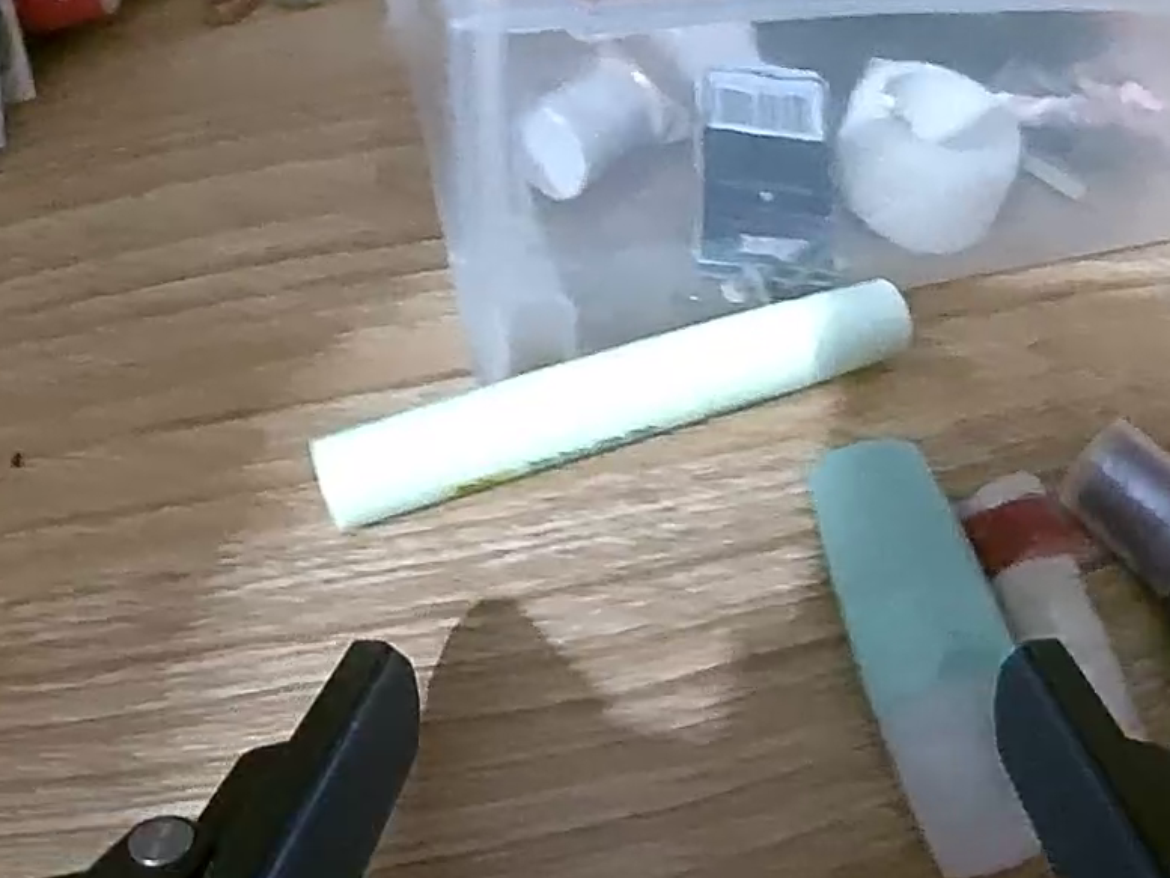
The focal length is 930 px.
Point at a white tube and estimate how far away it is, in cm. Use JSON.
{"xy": [554, 414], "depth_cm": 14.7}
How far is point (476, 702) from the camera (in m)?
0.129
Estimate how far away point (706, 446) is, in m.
0.162
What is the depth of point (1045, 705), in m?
0.097
